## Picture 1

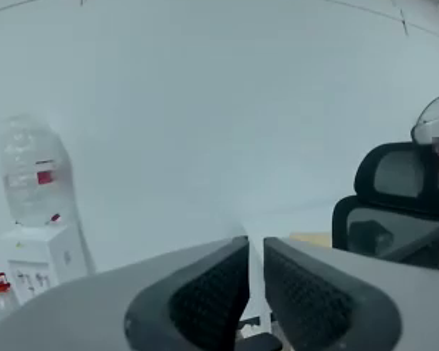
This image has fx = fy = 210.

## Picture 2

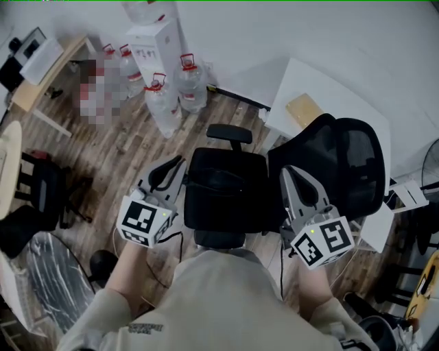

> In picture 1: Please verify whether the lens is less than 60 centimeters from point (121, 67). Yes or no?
no
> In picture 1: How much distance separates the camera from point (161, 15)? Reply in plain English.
Roughly 107.6 centimeters.
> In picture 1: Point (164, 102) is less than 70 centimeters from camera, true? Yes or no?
no
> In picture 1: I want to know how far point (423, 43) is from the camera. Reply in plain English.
Point (423, 43) sits about 131.0 centimeters away.
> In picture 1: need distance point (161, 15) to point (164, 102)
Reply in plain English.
The distance is about 55.5 centimeters.
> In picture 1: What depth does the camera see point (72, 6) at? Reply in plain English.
100.1 centimeters from the camera.
